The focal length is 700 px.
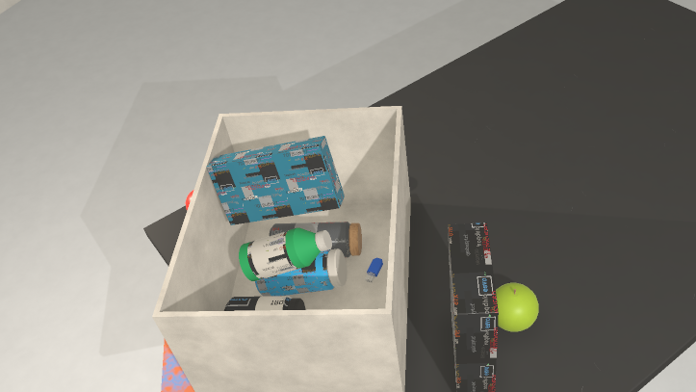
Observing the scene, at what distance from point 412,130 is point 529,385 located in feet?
1.972

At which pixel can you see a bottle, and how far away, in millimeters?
[282, 252], 1041 millimeters

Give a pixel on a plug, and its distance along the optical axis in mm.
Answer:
(373, 270), 1154 mm

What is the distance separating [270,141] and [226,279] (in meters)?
0.241

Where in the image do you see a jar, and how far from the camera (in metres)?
(308,276), 1.092 metres

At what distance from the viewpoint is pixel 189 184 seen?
261.0 cm

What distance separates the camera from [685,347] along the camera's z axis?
1.012 meters

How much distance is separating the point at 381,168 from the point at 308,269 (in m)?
0.233

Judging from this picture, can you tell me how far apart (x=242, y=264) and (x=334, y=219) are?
24.8cm

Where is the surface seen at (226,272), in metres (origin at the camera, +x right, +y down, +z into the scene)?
(-0.197, 0.124, 1.150)

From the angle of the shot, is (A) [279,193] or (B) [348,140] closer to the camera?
(A) [279,193]

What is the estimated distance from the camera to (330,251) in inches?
43.39

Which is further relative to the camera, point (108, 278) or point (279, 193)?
point (108, 278)

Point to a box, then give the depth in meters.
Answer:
[473,311], 0.836 meters

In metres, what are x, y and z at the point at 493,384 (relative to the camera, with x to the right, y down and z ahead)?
(0.199, 0.259, 0.951)

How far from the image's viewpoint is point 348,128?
1.152 metres

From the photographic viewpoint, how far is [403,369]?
1.001m

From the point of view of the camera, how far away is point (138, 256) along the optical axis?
93.97 inches

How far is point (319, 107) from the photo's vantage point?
2837 mm

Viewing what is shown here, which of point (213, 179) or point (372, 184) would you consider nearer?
point (213, 179)

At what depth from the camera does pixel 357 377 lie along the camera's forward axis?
3.125 ft
